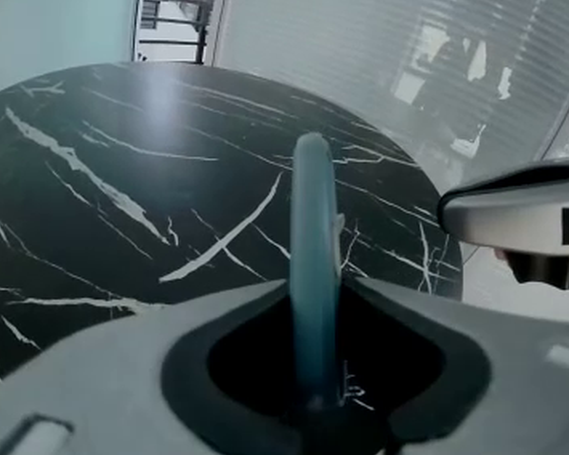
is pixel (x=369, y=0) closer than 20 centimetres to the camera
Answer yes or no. no
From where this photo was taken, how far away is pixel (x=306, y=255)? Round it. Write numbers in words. ten centimetres
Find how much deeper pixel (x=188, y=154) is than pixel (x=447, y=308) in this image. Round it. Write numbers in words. twenty-one centimetres
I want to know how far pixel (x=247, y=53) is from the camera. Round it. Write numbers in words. sixty-nine centimetres
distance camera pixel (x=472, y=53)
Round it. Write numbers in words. thirty-five centimetres
